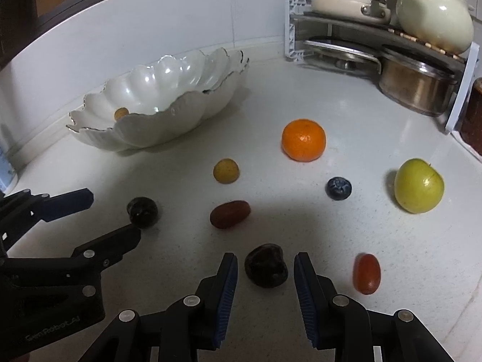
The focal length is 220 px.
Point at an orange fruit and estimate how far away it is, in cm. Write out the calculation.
Position in the image: (303, 135)
Opposite edges: (281, 140), (325, 140)
Size in pixels = 325 - 281 = 44 px
Actual size ≈ 4.2 cm
Depth = focal length × actual size / size in pixels = 220 × 4.2 / 44 = 21.0 cm
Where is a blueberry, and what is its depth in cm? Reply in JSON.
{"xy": [339, 187], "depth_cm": 17.8}
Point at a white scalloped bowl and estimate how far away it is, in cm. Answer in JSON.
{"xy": [169, 96], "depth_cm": 33.8}
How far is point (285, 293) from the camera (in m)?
0.136
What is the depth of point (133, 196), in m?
0.197
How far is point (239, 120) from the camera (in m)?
0.277
